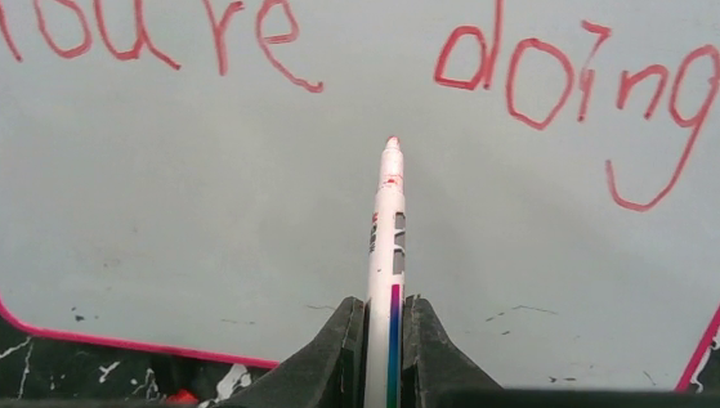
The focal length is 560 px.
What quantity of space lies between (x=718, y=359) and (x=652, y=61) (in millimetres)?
241

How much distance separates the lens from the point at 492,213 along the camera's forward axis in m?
0.27

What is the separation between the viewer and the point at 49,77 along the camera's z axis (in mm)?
274

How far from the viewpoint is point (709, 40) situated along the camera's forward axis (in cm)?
21.2

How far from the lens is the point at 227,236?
0.30 m

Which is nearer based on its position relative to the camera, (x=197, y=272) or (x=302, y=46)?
(x=302, y=46)

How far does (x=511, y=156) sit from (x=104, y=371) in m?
0.30

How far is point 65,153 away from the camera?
0.29 m

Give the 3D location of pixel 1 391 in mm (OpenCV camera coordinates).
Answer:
(-234, 124, 379)

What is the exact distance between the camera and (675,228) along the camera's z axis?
25.4 cm

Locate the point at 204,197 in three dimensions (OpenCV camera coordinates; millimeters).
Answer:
(-78, -3, 295)

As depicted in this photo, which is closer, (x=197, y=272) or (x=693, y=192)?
(x=693, y=192)

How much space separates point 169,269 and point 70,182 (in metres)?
0.07

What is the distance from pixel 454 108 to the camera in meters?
0.25

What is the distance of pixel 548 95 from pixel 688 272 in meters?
0.12

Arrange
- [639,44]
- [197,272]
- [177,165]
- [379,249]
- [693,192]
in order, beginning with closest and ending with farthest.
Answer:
[379,249]
[639,44]
[693,192]
[177,165]
[197,272]

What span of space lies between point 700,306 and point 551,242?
0.09 m

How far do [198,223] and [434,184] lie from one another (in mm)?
127

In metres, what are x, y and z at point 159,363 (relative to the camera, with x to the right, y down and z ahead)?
(-0.132, 0.106, 0.376)

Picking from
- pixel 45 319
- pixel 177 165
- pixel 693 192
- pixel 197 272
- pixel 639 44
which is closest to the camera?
pixel 639 44

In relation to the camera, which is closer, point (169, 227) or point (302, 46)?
point (302, 46)

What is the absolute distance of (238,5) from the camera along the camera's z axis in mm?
243

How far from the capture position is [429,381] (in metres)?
0.09
